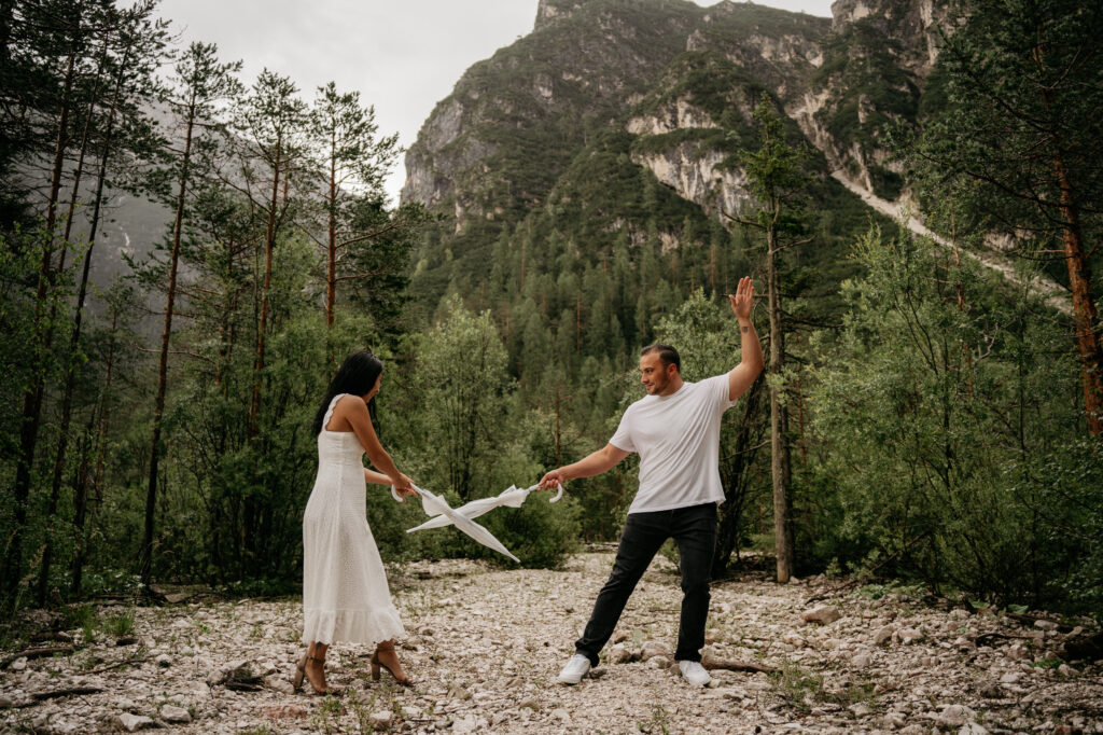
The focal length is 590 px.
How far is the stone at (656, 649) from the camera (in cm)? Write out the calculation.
Endpoints: (641, 653), (672, 650)
True span ≈ 30.2 cm
Span in the image = √((672 - 641)² + (653 - 650)²) = 31 px
Depth = focal length · true span / span in the image = 590 · 30.2 / 31 = 574.8 cm
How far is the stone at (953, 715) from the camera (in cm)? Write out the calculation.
Endpoints: (934, 719), (972, 719)
True span ≈ 24.1 cm
Span in the image = 972 - 934 = 38 px
Depth = focal length · true span / span in the image = 590 · 24.1 / 38 = 374.2 cm
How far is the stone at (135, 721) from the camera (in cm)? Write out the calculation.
Endpoints: (116, 718), (153, 725)
True span ≈ 23.8 cm
Span in the image = √((153 - 116)² + (725 - 718)²) = 38 px
Depth = focal length · true span / span in the image = 590 · 23.8 / 38 = 369.5 cm
